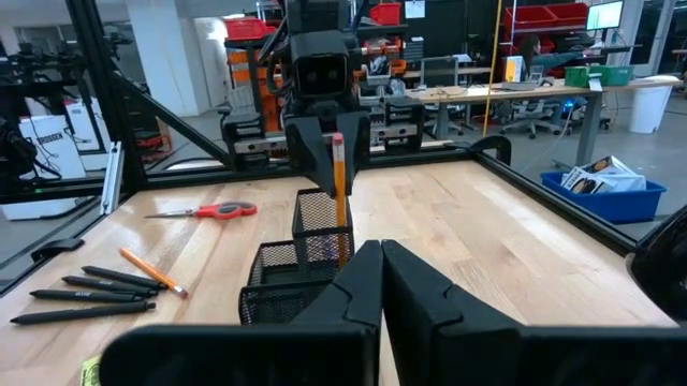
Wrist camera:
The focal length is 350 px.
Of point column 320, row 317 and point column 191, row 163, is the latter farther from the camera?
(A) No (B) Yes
(B) Yes
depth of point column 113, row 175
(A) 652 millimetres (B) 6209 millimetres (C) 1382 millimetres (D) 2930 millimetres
(A) 652 millimetres
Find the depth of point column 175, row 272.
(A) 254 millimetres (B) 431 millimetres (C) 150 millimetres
(B) 431 millimetres
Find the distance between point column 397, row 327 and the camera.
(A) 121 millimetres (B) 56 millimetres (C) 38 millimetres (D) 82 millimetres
(D) 82 millimetres
